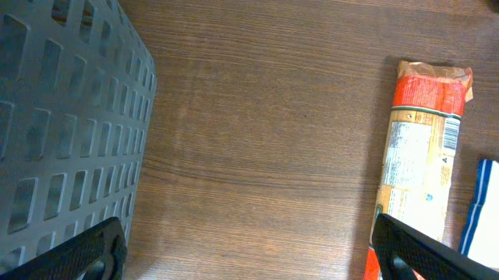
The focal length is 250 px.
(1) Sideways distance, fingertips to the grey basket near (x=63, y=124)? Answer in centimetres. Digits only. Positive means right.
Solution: -12.5
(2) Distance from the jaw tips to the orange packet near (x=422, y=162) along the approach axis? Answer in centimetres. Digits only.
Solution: 19.3
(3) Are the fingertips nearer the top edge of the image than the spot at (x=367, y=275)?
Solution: yes
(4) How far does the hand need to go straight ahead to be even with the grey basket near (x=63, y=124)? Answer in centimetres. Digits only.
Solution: 8.5
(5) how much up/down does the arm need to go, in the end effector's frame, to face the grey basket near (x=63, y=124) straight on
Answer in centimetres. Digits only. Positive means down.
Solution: -0.8
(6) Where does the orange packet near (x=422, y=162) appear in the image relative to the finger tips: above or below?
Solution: above
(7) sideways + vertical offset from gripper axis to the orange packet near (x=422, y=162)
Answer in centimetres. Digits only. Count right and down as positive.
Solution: [20.9, 8.7]
